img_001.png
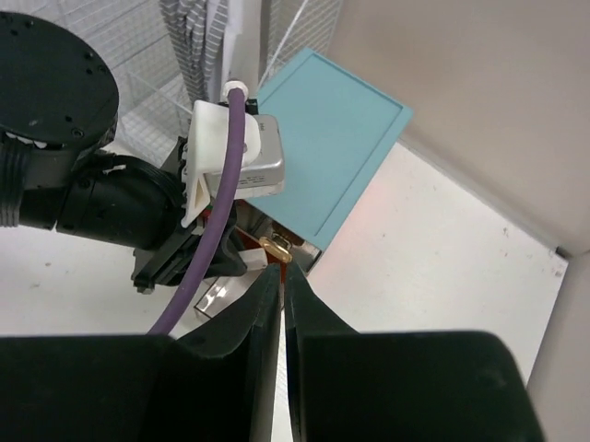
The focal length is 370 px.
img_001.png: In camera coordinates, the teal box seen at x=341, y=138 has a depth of 40.7 cm.
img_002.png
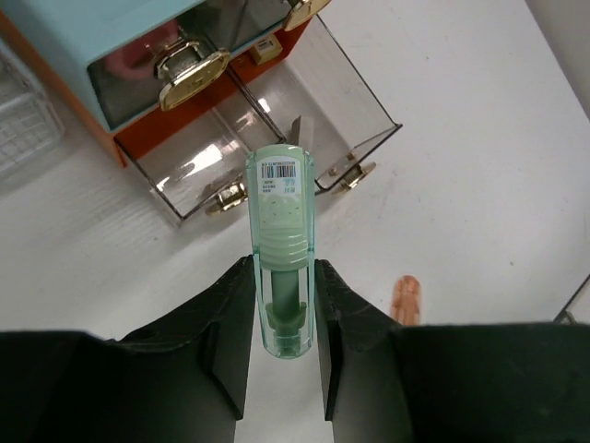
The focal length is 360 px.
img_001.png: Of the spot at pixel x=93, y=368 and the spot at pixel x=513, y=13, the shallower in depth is the spot at pixel x=93, y=368.
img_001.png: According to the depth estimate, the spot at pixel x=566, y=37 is 40.4 cm from the camera.
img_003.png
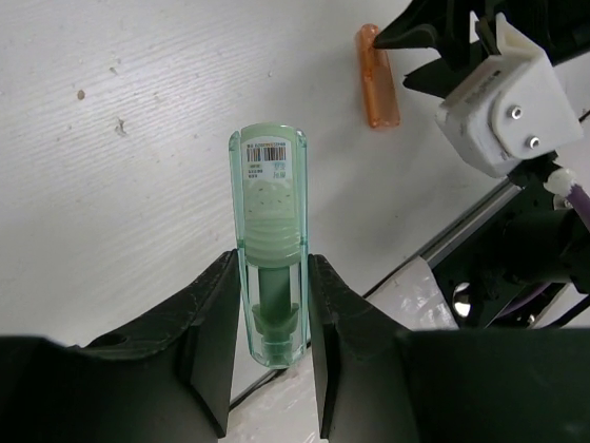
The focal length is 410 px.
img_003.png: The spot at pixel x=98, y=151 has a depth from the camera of 23.7 cm.
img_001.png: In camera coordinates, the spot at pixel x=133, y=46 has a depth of 53.1 cm.
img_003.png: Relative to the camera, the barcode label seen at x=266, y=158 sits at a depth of 13.6 cm.
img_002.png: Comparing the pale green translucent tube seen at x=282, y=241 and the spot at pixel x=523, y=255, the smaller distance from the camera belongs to the pale green translucent tube seen at x=282, y=241.
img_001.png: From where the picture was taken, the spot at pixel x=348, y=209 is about 36.4 cm away.
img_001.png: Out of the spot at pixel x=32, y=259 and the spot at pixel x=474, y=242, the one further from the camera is the spot at pixel x=474, y=242.
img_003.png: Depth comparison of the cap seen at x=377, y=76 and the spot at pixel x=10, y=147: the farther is the cap seen at x=377, y=76.
